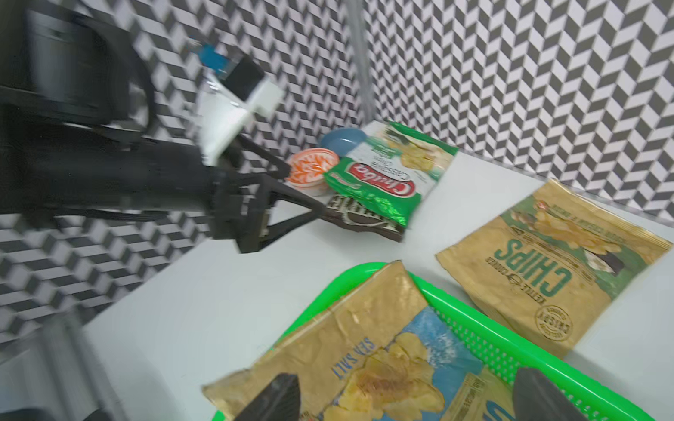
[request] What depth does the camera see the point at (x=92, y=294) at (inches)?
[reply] 22 in
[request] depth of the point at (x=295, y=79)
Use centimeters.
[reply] 67 cm
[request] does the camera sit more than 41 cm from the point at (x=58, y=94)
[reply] no
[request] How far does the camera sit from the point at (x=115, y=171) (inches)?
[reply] 9 in
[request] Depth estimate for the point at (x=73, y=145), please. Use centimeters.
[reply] 22 cm
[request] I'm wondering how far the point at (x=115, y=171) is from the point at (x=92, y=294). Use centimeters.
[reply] 45 cm
